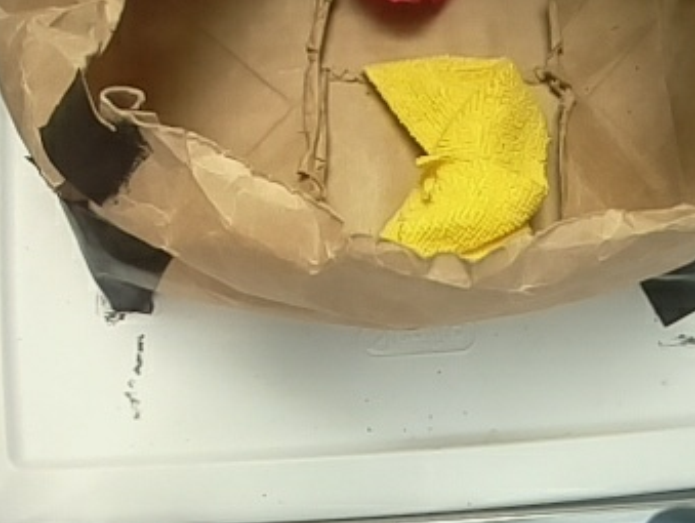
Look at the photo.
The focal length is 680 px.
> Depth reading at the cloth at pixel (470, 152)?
Close to 26.9 cm.
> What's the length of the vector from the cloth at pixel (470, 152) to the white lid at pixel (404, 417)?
approx 11.3 cm
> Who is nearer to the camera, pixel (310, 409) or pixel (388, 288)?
Pixel (388, 288), I think.
